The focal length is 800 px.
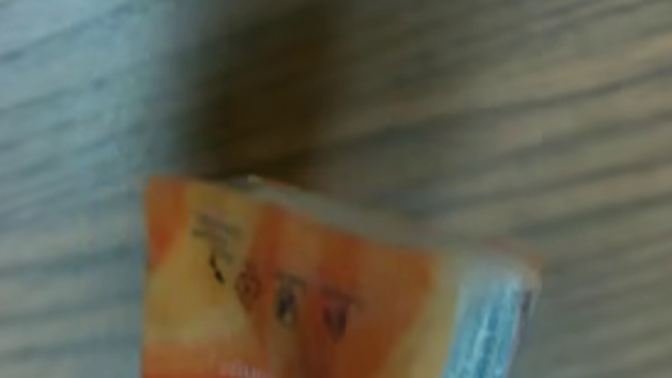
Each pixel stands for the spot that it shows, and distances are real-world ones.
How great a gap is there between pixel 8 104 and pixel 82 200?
0.070 ft

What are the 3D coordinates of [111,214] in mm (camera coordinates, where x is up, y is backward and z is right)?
(-5, -153, -42)

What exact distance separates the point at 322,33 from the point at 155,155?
1.51 inches

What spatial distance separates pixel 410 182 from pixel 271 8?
0.139ft

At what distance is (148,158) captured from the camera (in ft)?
0.496

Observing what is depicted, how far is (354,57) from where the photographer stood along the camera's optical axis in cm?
14.8

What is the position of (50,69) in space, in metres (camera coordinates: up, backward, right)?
(0.021, -0.144, -0.050)

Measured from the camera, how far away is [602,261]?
166mm

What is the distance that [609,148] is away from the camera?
15.8 centimetres

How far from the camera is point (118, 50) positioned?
0.145 metres

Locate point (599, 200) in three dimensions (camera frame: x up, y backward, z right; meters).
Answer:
(-0.002, -0.162, 0.055)

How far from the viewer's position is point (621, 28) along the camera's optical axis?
0.151 m

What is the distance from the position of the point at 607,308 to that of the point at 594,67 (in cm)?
5.3

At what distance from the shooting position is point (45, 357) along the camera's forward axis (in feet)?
0.529

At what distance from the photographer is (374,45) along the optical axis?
148 mm

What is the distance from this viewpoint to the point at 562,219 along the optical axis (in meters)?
0.162

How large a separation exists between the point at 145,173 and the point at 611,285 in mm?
99
